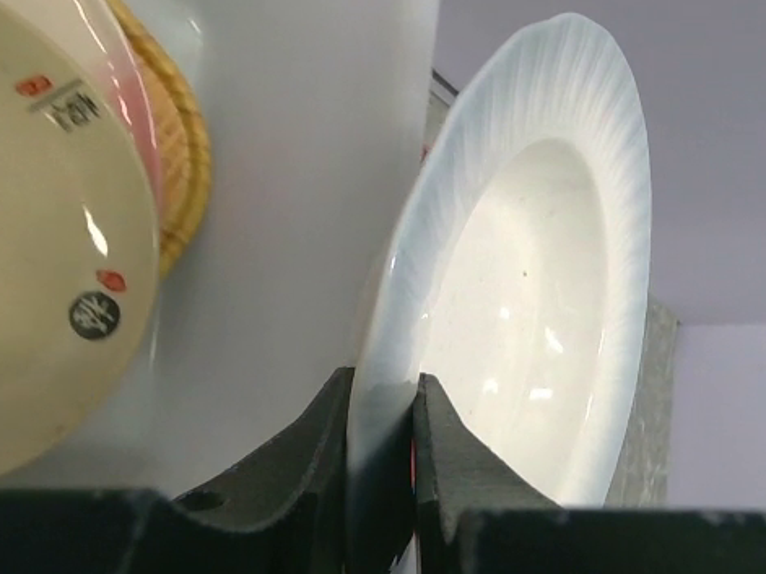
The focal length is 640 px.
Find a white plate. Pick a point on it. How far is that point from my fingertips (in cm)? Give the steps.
Where the fingertips would meet: pixel (392, 385), depth ≈ 14.9 cm
White plate: pixel (67, 260), depth ≈ 20.5 cm
Forward = object depth - fingertip depth = 20.5 - 14.9 = 5.6 cm
Right of the fingertips ≈ -10.7 cm
Down from the fingertips ≈ -3.4 cm
Straight-line distance = sqrt(forward^2 + right^2 + down^2) = sqrt(5.6^2 + (-10.7)^2 + (-3.4)^2) = 12.5 cm
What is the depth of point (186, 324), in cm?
28.8
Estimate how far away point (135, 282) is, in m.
0.216
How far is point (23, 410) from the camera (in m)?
0.189
